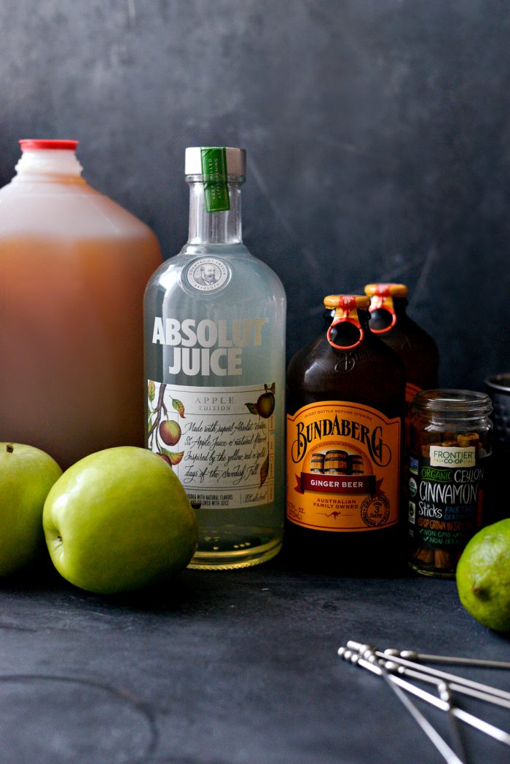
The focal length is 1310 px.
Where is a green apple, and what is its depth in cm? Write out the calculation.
Location: (119, 521)
Edge pixels: (44, 526), (194, 517)
Apparent span = √((194 − 44)² + (526 − 517)²) = 150 px
Actual span ≈ 8.2 cm
Distance = focal length × actual span ÷ apparent span = 1310 × 8.2 ÷ 150 = 71.6 cm
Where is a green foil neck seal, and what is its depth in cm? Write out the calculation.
Location: (215, 178)
Edge pixels: (212, 146), (218, 212)
Apparent span = √((218 − 212)² + (212 − 146)²) = 66 px
Actual span ≈ 3.8 cm
Distance = focal length × actual span ÷ apparent span = 1310 × 3.8 ÷ 66 = 75.4 cm
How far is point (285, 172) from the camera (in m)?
0.88
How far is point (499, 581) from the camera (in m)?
0.67
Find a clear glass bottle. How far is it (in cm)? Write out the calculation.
Location: (218, 370)
Edge pixels: (202, 146), (233, 565)
Apparent span = √((233 − 202)² + (565 − 146)²) = 420 px
Actual span ≈ 24.7 cm
Distance = focal length × actual span ÷ apparent span = 1310 × 24.7 ÷ 420 = 77.0 cm
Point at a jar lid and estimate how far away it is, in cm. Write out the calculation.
Location: (452, 402)
Edge pixels: (413, 400), (492, 403)
Apparent span = √((492 − 413)² + (403 − 400)²) = 79 px
Actual span ≈ 4.5 cm
Distance = focal length × actual span ÷ apparent span = 1310 × 4.5 ÷ 79 = 74.6 cm
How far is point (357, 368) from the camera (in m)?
0.75
